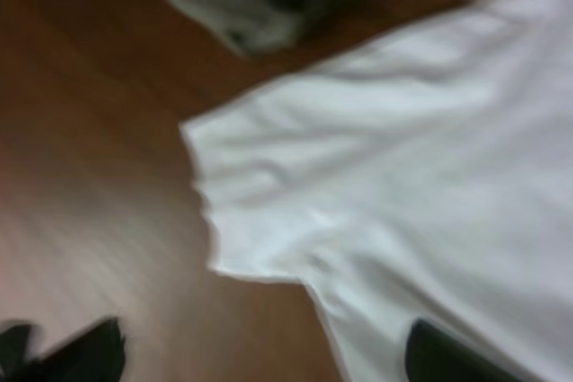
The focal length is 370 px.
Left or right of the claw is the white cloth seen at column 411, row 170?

right

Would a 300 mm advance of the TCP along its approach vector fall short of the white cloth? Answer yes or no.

no

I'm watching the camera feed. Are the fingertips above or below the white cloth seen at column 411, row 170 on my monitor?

below

